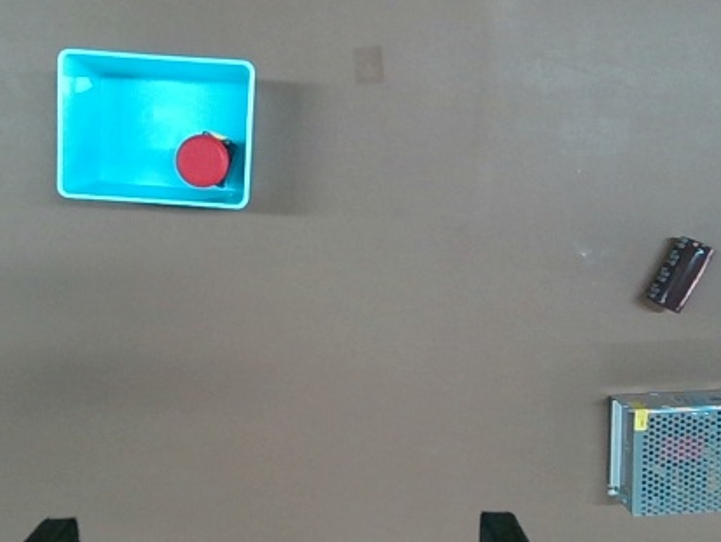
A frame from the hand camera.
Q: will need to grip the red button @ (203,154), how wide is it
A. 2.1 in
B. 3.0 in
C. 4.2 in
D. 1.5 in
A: D
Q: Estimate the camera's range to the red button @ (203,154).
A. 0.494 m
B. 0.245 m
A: A
